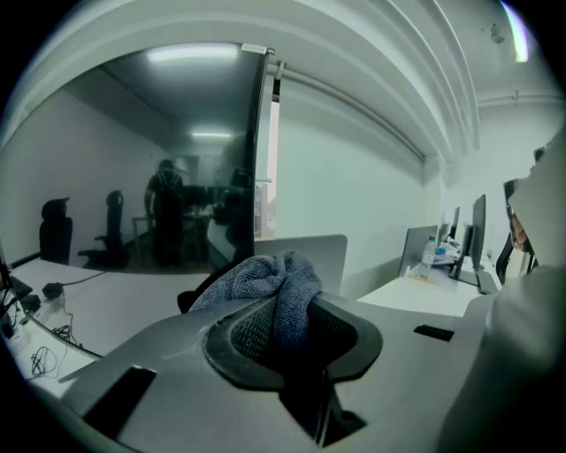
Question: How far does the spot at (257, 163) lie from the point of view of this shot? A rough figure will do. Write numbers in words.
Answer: Nineteen inches

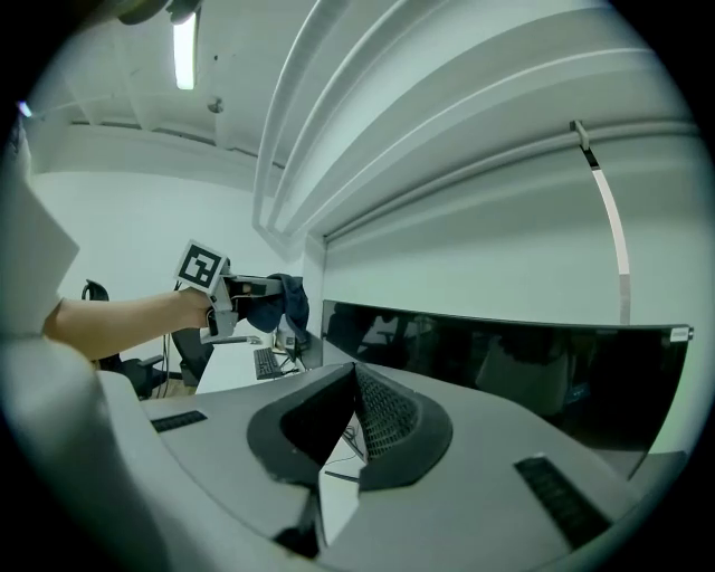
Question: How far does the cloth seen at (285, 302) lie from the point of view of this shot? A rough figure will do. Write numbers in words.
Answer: Twelve inches

